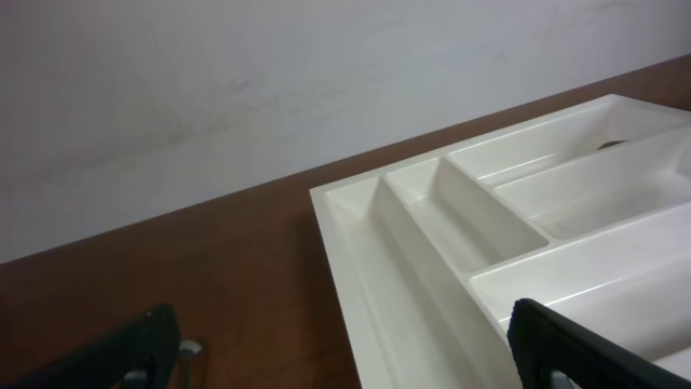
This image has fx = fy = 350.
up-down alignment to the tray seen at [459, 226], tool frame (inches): down: 5.2
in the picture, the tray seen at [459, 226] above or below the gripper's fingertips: above
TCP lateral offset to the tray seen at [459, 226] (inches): right: 5.0
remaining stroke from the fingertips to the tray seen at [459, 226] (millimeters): 268
